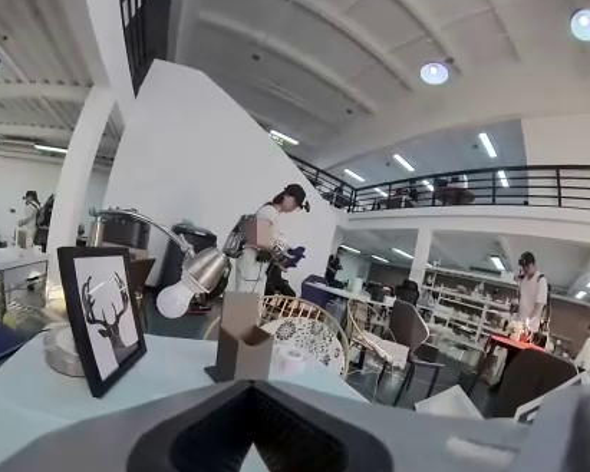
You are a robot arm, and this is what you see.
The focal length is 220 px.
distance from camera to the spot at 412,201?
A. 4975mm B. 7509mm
A
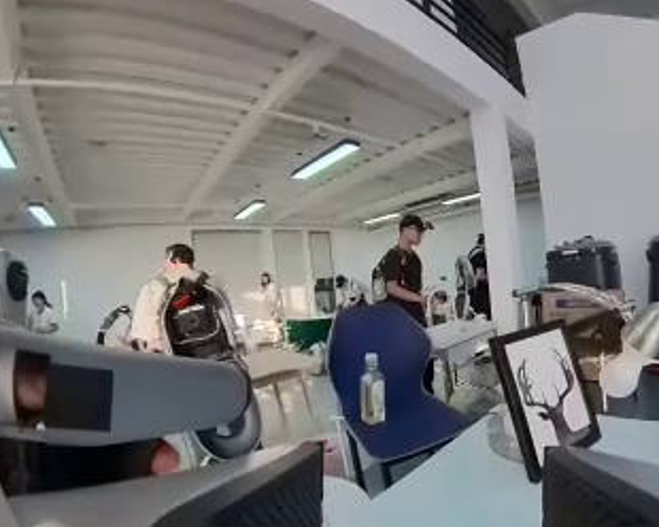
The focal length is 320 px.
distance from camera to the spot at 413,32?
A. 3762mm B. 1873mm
B
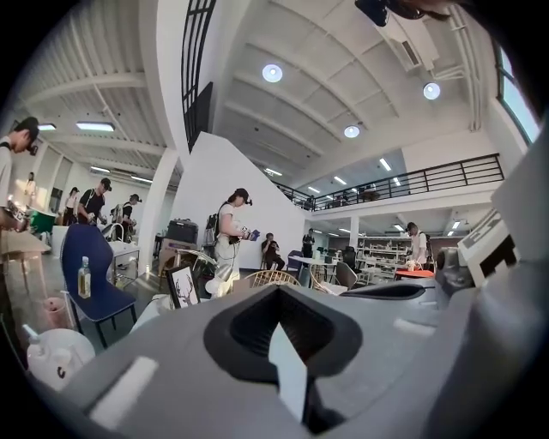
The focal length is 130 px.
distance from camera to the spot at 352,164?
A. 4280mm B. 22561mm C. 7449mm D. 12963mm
A
